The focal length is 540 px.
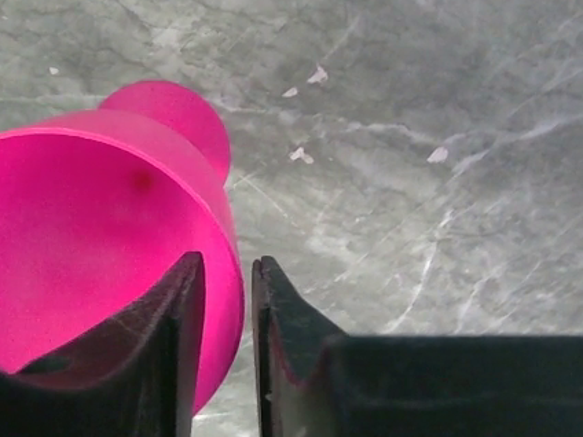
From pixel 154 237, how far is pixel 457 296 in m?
0.191

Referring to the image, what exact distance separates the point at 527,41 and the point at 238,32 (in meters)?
0.145

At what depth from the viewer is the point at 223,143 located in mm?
274

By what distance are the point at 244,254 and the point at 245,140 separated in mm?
64

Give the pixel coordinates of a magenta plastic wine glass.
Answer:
(47, 245)

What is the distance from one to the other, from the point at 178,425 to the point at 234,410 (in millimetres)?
255

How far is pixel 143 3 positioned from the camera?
24.9 centimetres

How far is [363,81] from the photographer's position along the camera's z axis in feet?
0.900

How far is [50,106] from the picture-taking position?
260 millimetres

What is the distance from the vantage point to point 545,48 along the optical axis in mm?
279

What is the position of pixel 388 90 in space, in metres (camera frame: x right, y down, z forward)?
(0.049, -0.065, 0.277)

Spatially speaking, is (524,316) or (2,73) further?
(524,316)

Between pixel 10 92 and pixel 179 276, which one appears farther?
pixel 10 92

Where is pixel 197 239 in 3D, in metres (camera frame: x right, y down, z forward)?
(-0.034, 0.008, 0.195)

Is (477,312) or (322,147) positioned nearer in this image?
(322,147)

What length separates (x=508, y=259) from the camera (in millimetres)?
318

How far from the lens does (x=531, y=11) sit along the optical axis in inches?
10.70

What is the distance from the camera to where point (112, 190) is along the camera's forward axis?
0.676ft
